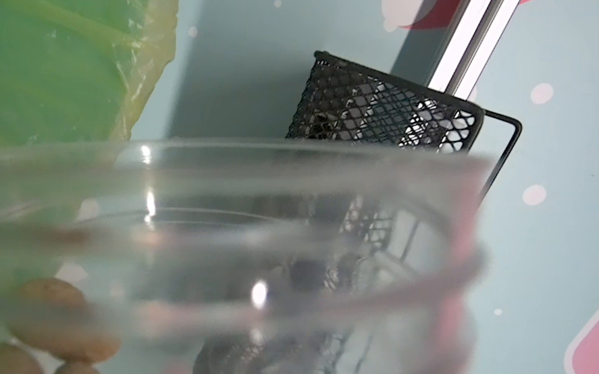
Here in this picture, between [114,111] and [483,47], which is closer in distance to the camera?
[114,111]

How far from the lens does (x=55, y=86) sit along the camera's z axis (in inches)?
6.03

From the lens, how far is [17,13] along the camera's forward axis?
0.489 ft

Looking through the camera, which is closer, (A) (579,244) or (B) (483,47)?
(B) (483,47)

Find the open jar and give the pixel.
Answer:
[194, 288]

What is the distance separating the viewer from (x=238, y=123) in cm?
45.1

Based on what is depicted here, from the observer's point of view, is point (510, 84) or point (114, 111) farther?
point (510, 84)

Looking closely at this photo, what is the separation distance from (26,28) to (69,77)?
2.2cm

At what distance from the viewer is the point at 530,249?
18.68 inches

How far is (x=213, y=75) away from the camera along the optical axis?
44.0 centimetres

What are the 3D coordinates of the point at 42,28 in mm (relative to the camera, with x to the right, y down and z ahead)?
(-91, -54, 152)

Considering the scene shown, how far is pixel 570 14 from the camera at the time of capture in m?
0.433

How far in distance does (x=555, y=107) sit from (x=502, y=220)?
90 millimetres

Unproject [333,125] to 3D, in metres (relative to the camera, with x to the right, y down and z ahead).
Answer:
(0.014, -0.029, 0.266)

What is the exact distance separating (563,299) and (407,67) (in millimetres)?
240

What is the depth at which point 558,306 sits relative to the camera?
1.594ft

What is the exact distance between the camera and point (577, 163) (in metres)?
0.459

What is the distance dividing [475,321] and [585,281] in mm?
87
